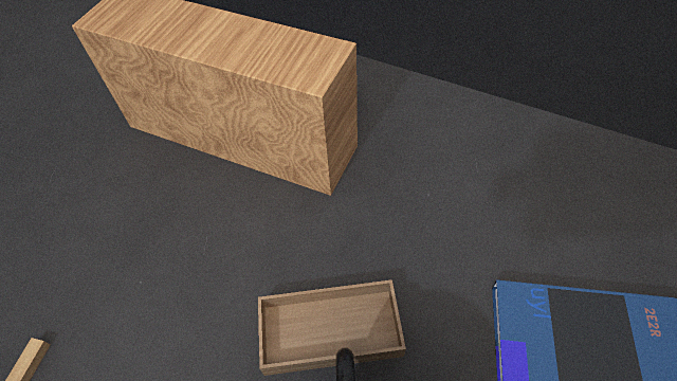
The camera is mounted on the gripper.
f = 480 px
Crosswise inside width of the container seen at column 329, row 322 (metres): 0.044 metres
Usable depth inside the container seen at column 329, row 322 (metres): 0.015 metres
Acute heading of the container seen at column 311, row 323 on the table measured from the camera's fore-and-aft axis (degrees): 86 degrees
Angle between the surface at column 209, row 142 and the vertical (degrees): 0 degrees
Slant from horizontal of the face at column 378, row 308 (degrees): 0 degrees
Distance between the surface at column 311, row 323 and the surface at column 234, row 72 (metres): 0.181 metres
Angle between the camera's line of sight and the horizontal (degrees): 55 degrees
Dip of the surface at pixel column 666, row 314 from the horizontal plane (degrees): 0 degrees
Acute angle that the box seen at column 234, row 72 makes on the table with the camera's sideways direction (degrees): 24 degrees
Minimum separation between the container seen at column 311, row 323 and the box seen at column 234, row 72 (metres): 0.089 metres
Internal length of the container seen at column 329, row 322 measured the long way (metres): 0.090 metres
